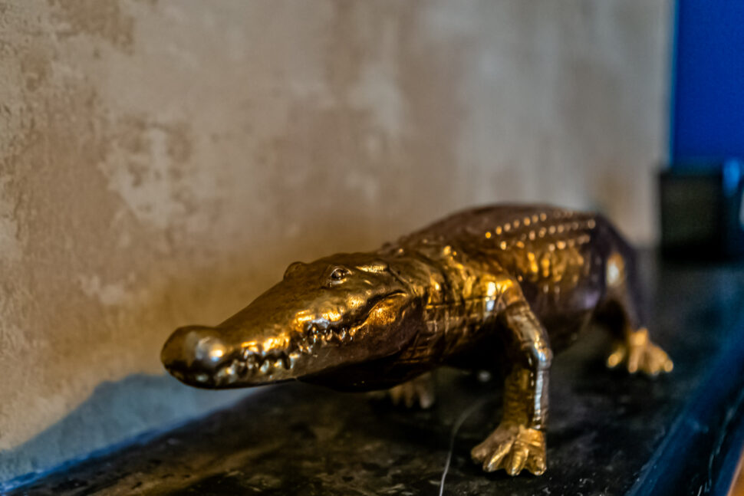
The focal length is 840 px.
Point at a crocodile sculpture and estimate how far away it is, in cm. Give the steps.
Location: (441, 320)
Edges: (161, 354), (637, 297)
Apparent size = sqrt((637 - 161)**2 + (354 - 297)**2) = 479 px
True size ~ 25.0 cm
Depth = focal length * true size / apparent size = 840 * 25.0 / 479 = 43.8 cm
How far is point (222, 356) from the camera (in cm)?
34.1
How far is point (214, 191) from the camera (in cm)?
51.4
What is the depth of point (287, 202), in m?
0.56
